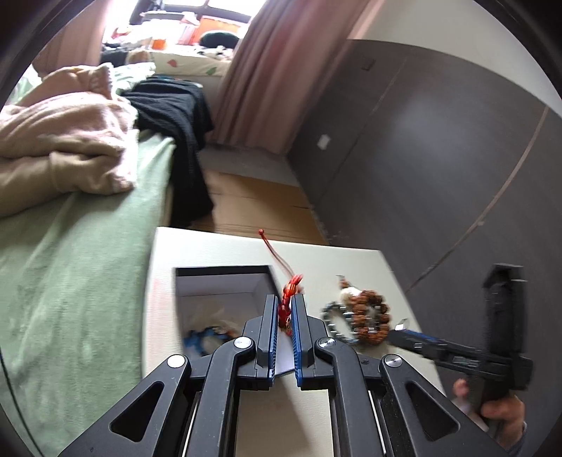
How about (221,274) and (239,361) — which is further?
(221,274)

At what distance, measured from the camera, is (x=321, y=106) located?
4.228 ft

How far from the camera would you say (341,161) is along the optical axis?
3.626 ft

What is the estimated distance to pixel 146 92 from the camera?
63.1cm

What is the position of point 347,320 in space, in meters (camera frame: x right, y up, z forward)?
(0.096, -0.112, 0.297)

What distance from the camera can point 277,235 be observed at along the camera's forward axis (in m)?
1.048

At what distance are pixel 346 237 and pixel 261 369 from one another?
102.2cm

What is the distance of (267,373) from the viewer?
70 millimetres

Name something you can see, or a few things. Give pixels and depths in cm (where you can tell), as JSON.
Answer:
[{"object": "red cord bracelet", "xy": [287, 302]}, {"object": "black box", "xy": [225, 278], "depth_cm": 21.9}]

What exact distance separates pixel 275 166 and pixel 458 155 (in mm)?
1259

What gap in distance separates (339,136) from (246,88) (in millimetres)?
692

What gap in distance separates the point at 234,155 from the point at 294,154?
1.561ft

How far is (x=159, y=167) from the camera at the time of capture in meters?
0.381

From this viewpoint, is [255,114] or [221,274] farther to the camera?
[255,114]

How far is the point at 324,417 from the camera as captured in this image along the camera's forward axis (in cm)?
18.5

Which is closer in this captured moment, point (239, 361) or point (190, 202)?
point (239, 361)

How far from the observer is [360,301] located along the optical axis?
0.298 metres

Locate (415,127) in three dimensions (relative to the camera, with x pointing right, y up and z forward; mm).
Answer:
(547, 484, 676)
